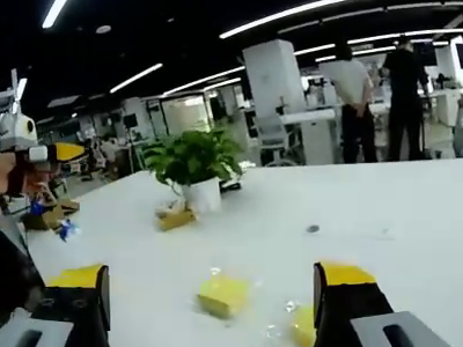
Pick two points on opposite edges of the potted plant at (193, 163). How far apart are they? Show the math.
True size ~ 29.1 cm
Edge pixels: (174, 187), (223, 130)
Size in pixels = sqrt((223 - 174)**2 + (187 - 130)**2) = 75 px
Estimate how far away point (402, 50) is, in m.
1.900
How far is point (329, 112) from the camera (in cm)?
312.6
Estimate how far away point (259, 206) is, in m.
0.882
